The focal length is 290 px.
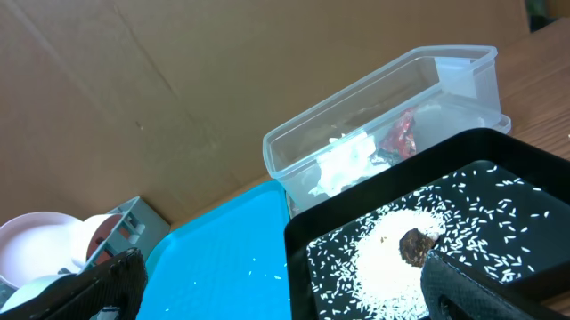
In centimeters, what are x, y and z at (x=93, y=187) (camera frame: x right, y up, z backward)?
(-42.7, -6.4, -65.0)

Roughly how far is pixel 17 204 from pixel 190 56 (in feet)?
1.774

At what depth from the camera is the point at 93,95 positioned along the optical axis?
56.4 cm

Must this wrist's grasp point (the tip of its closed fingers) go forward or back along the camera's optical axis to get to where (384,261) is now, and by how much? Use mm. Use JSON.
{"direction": "forward", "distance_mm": 203}

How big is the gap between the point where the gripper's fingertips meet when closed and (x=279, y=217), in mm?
380

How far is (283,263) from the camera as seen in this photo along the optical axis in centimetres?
37.2

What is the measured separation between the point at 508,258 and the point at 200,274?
1.286 feet

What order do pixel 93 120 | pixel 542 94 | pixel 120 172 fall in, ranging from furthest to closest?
pixel 120 172, pixel 93 120, pixel 542 94

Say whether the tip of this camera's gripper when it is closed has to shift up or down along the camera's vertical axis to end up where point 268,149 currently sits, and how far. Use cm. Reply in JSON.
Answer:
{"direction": "up", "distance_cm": 5.0}

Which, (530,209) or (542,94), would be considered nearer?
(530,209)

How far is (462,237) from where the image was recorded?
0.276m

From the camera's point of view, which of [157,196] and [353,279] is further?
[157,196]

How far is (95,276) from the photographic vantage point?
72 mm

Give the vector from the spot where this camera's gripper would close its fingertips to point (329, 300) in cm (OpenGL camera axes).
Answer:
(4.8, -11.0, -20.1)

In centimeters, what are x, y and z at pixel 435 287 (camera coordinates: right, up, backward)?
(4.6, -3.9, -8.6)

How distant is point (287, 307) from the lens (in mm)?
311

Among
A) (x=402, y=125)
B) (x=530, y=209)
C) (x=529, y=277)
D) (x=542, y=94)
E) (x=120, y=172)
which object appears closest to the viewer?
(x=529, y=277)

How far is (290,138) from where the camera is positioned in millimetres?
530

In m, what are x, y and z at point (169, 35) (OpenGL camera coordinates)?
(-0.207, 0.227, -0.528)

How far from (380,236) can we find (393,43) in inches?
15.93

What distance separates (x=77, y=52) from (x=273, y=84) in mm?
369

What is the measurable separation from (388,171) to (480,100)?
14.2 cm

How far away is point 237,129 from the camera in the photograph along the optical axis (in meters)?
0.614

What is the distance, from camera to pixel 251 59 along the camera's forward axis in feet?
1.826

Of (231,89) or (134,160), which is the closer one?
(231,89)

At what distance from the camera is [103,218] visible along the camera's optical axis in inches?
21.30

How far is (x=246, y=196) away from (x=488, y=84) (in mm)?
427
